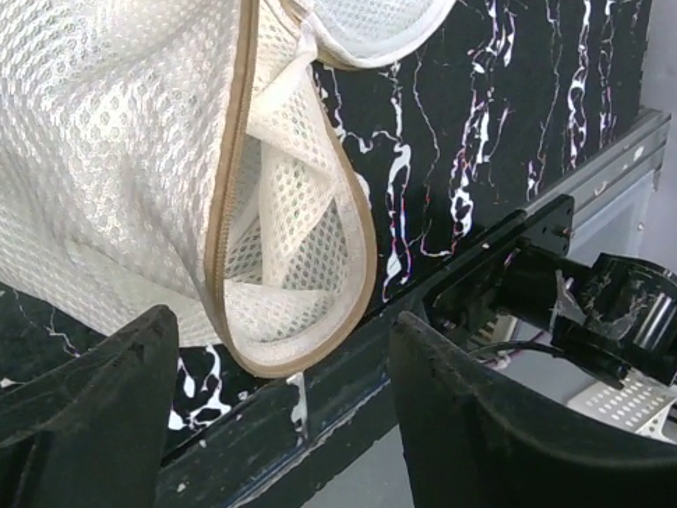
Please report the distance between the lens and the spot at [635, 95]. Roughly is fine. 598mm
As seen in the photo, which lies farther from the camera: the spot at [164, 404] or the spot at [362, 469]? the spot at [362, 469]
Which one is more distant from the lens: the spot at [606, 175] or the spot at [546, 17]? the spot at [606, 175]
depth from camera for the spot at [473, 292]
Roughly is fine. 499mm
